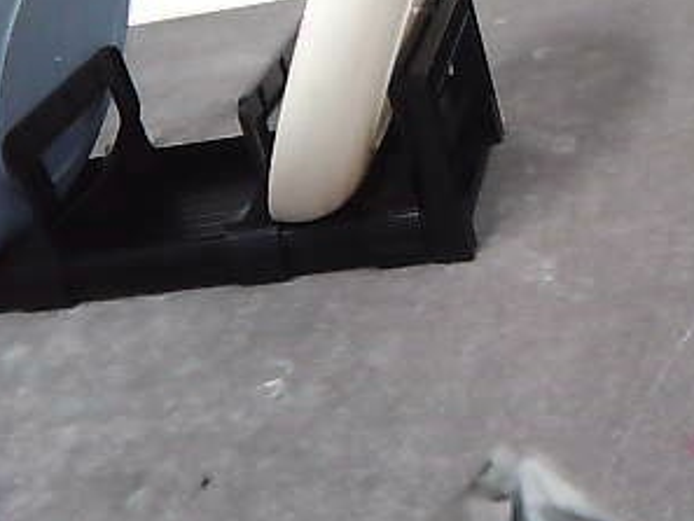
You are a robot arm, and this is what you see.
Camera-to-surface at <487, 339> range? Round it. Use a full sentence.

From where the picture was taken, the surface at <487, 339> is about 0.37 meters away.

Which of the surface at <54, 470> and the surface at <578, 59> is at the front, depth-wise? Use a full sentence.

Weighing the surface at <54, 470> against the surface at <578, 59> for camera distance, the nearer is the surface at <54, 470>.

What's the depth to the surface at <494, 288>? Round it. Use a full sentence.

Seen from the camera, the surface at <494, 288> lies at a depth of 0.40 meters.

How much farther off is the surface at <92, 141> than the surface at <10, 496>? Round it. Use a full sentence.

Subtracting the depth of the surface at <10, 496> from that of the surface at <92, 141> gives 0.16 meters.

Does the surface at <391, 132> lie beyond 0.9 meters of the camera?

no

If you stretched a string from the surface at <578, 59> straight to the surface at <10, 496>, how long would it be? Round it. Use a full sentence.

From the surface at <578, 59> to the surface at <10, 496> it is 0.36 meters.

